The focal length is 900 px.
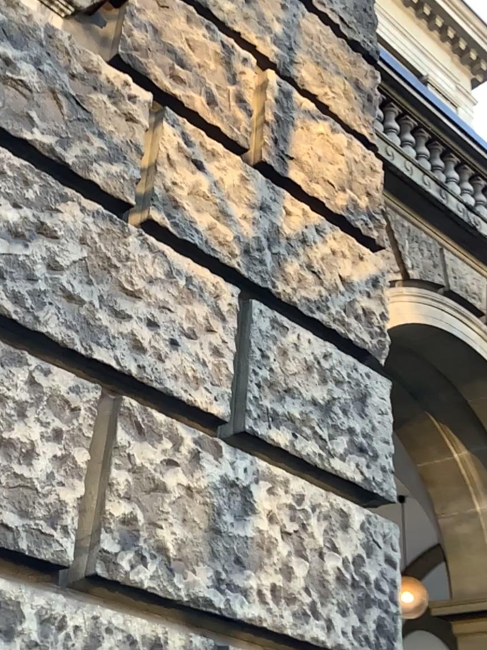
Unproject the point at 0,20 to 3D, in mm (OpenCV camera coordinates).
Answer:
(-672, -843, 2402)

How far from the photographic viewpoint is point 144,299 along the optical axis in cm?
248

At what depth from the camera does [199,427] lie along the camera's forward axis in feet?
8.16

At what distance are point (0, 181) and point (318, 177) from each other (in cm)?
146

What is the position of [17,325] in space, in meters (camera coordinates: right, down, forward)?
(-0.54, 0.00, 2.12)

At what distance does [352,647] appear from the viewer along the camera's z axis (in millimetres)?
2693

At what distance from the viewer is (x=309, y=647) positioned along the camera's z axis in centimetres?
257

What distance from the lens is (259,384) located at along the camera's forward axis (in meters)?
2.73

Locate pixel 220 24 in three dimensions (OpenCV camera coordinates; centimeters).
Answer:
(-8, -110, 322)

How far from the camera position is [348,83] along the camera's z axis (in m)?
3.79

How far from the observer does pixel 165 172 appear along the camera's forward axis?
2.74 m

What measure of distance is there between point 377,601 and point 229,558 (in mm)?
622

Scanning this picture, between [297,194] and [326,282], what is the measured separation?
0.34 meters

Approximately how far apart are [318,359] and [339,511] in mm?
486

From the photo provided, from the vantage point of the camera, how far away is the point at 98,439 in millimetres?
2219

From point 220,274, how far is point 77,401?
742 mm

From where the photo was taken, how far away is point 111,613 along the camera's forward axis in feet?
6.78
